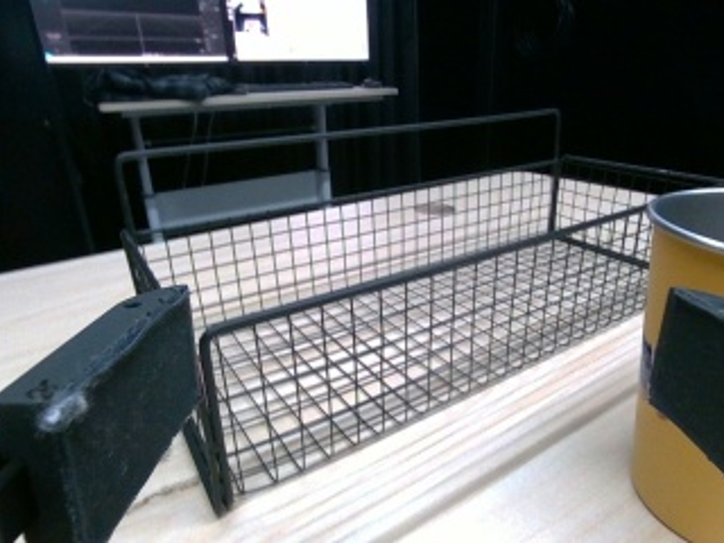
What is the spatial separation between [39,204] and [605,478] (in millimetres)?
1789

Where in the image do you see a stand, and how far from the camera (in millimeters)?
(243,102), 1618 millimeters

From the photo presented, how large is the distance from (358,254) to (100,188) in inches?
65.99

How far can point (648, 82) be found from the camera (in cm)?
123.4

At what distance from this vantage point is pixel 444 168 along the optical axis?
172.7cm

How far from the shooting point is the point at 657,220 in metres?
0.150

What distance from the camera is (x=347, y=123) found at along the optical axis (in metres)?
2.394

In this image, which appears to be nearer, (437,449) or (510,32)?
(437,449)

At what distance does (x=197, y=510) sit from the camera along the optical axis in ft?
0.639

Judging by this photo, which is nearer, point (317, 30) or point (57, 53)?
point (57, 53)

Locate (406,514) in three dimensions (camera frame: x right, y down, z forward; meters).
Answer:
(0.017, 0.094, 0.188)

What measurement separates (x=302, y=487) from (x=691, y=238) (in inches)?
6.64

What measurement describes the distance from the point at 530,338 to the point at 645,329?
0.131 m

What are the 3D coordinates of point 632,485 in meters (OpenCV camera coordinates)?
(0.110, 0.087, 0.194)

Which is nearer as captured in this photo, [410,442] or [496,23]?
[410,442]

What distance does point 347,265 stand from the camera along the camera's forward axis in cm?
43.6

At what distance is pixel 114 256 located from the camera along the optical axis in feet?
1.545

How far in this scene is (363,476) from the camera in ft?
0.683
